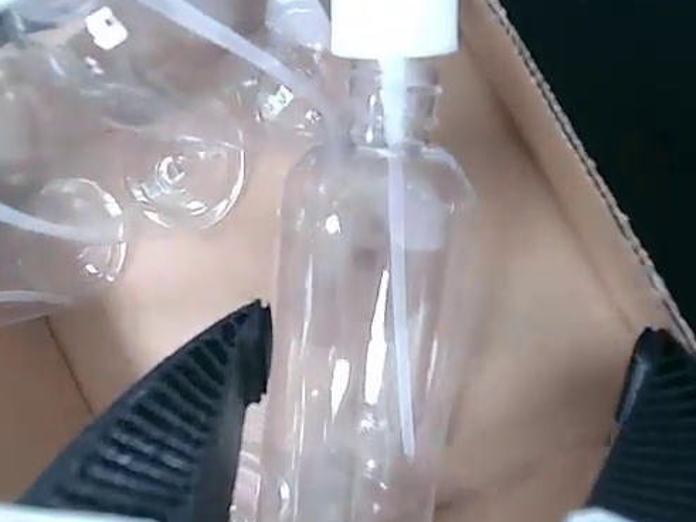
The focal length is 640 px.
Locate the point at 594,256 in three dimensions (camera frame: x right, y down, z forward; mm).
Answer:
(58, -1, 155)

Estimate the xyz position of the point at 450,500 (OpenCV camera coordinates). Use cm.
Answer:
(2.7, 6.4, 17.8)

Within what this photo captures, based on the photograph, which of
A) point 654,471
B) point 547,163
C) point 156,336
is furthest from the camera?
point 156,336

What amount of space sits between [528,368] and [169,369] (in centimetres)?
9.6

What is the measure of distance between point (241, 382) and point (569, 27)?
11.6cm

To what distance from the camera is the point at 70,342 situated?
197 millimetres

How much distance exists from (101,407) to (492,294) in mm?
123

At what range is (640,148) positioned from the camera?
156 mm

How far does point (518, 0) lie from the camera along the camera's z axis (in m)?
0.159

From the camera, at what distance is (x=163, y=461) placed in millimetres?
91

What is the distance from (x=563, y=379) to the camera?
0.165 metres

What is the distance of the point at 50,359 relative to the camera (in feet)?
0.626

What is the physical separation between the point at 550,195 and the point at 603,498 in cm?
8.9

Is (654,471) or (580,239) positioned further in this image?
(580,239)

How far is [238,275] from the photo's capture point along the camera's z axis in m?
0.182

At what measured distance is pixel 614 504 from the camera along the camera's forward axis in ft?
0.270

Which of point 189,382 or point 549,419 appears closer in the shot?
point 189,382

